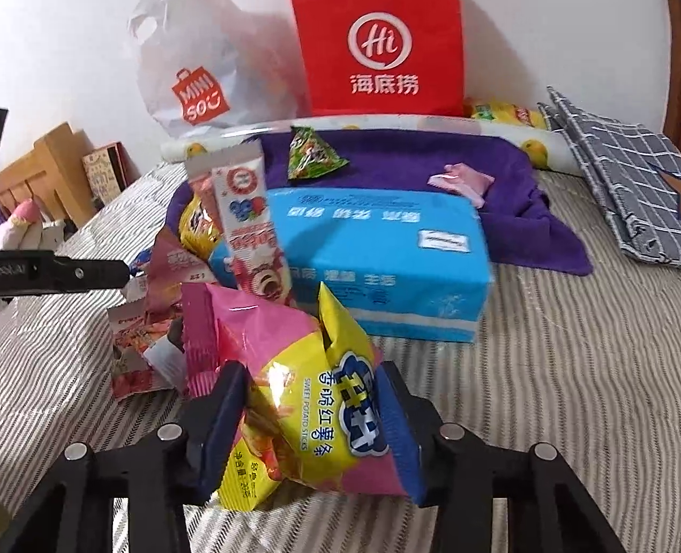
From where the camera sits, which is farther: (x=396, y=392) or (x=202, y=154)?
(x=202, y=154)

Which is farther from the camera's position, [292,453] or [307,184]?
[307,184]

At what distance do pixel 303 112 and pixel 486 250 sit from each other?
443 millimetres

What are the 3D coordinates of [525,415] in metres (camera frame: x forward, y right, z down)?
(0.146, 0.101, 0.073)

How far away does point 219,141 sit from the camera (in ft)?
1.468

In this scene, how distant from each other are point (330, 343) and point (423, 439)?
4.9 cm

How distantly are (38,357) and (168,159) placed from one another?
402mm

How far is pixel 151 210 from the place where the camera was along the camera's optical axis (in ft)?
1.230

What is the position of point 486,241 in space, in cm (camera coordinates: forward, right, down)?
(23.1, 11.0, -2.7)

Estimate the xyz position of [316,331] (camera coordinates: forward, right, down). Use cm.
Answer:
(11.5, -0.8, 1.9)

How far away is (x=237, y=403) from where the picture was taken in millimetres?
95

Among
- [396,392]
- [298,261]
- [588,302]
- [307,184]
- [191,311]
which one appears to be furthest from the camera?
[307,184]

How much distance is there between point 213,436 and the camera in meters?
0.073

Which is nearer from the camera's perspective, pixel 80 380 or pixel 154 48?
pixel 80 380

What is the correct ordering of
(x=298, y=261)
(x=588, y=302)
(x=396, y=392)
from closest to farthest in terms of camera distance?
(x=396, y=392)
(x=298, y=261)
(x=588, y=302)

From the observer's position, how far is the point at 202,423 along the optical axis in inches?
2.99

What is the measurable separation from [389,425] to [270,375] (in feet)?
0.142

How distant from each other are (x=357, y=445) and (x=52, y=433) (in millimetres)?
215

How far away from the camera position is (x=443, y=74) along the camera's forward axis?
1.200 feet

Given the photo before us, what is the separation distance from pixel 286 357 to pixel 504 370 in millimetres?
132

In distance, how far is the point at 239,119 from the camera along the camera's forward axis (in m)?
0.449

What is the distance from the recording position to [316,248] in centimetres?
17.2

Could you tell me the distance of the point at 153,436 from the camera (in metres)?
0.066
